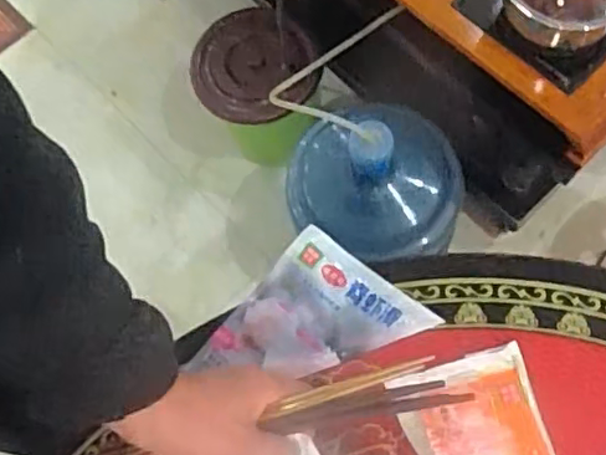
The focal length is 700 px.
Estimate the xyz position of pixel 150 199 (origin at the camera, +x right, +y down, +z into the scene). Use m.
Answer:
(-0.284, -0.054, 1.342)

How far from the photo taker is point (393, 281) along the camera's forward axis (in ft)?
2.045

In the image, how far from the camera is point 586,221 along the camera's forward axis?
127.6 cm

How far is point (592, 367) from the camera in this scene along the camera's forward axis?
0.580m

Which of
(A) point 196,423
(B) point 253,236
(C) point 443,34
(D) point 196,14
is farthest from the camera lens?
(D) point 196,14

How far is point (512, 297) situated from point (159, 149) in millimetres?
950

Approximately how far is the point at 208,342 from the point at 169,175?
836mm

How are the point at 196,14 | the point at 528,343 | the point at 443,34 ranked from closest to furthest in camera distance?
the point at 528,343, the point at 443,34, the point at 196,14

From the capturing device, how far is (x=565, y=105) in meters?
0.843

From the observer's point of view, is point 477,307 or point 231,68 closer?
point 477,307

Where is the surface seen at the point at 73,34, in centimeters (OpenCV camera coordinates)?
(-50.3, -42.6, 156.4)

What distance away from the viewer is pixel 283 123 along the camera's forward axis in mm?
1359

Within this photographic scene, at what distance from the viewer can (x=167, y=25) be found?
149.1cm

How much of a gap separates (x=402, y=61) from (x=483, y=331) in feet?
1.909

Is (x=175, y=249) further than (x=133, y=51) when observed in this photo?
No

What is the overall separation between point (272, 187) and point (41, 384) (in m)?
0.956

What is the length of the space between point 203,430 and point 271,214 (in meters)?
0.915

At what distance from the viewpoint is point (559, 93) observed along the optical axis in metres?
0.850

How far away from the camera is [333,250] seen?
0.631 m

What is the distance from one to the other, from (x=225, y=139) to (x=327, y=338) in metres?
0.849

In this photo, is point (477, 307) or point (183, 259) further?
point (183, 259)

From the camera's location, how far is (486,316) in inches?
23.87

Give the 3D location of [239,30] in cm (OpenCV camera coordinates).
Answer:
(-10.6, -32.7, 116.0)
